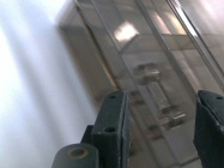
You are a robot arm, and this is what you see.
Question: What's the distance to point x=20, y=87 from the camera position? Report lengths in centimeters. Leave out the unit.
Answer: 19

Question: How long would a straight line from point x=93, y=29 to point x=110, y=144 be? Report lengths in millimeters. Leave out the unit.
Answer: 146

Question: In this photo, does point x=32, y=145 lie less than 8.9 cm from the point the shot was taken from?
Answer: no

